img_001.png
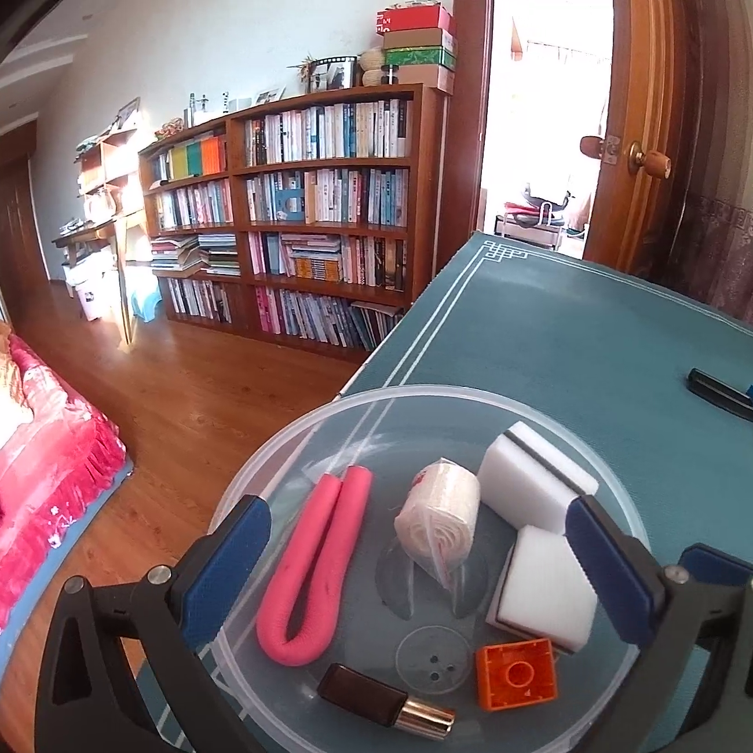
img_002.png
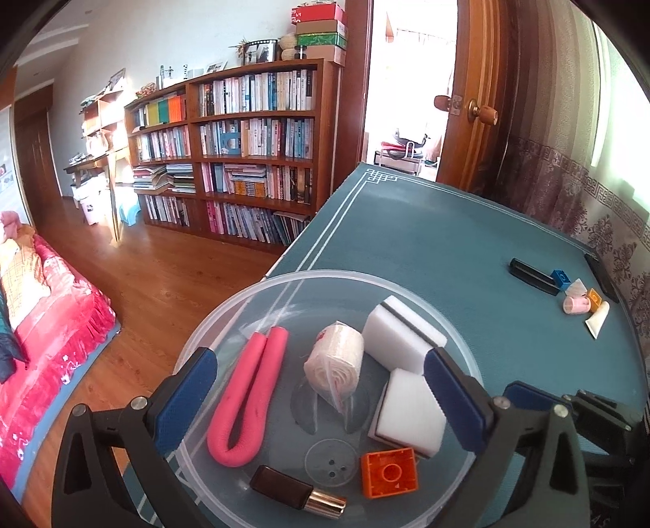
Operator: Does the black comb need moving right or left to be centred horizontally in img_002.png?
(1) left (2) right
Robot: 1
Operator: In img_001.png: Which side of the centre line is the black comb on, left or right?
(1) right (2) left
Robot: 1
